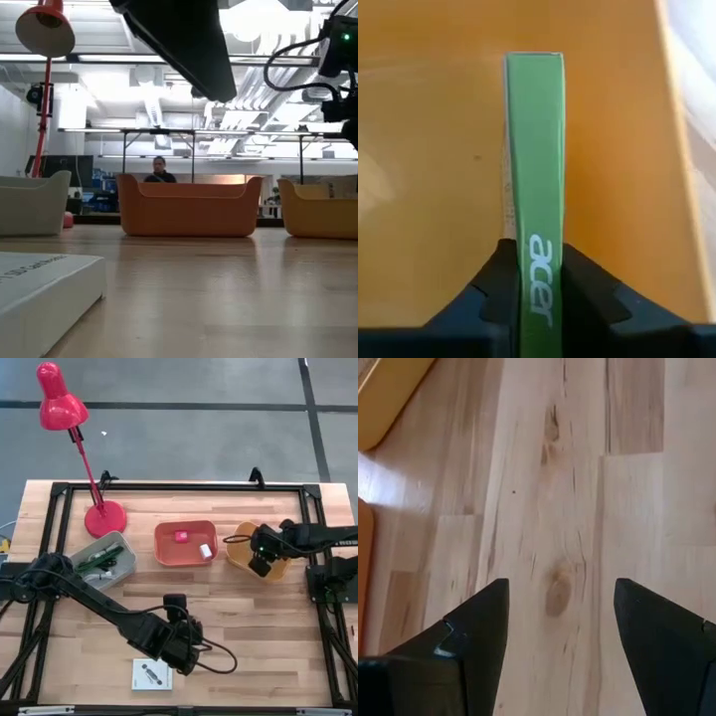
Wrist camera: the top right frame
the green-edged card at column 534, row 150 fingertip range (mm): 46
